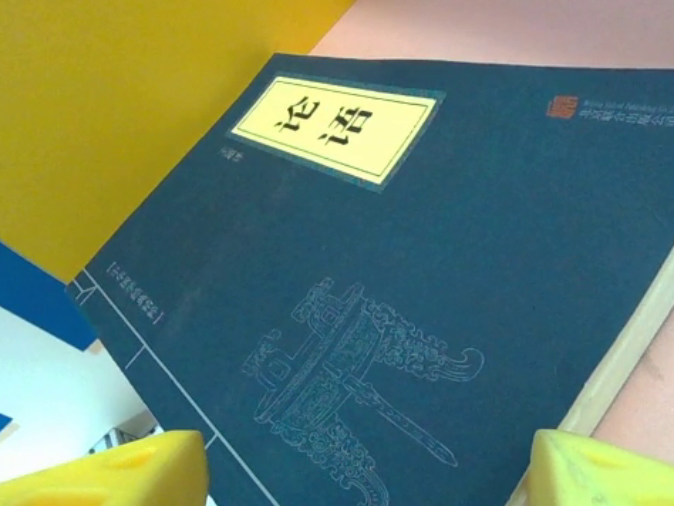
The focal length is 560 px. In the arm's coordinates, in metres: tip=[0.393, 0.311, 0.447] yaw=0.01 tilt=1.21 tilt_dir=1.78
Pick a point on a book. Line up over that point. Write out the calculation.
Book: at (405, 266)
Going straight down, the gripper lands at: (410, 489)
Offset right in the picture ≈ 0.004 m
Offset up in the picture ≈ 0.051 m
Picture right, in the arm's axes = (cos(yaw), sin(yaw)) = (cos(0.01), sin(0.01)) = (1.000, 0.010)
Picture up, in the arm's axes = (-sin(yaw), cos(yaw)) = (-0.010, 1.000)
Move = offset right × picture right + offset up × picture up = 0.004 × (1.000, 0.010) + 0.051 × (-0.010, 1.000) = (0.003, 0.051) m
New position = tip + move = (0.393, 0.311) + (0.003, 0.051) = (0.396, 0.362) m
Distance to move = √(0.003² + 0.051²) = 0.051 m
Lined up before moving (within 0.02 m)? 0.051 ≥ 0.02, so no
